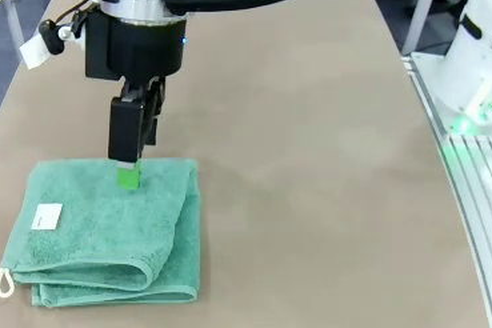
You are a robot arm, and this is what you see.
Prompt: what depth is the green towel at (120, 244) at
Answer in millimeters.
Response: The depth is 477 millimeters.

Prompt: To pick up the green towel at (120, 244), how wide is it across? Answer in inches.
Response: The green towel at (120, 244): about 8.0 inches.

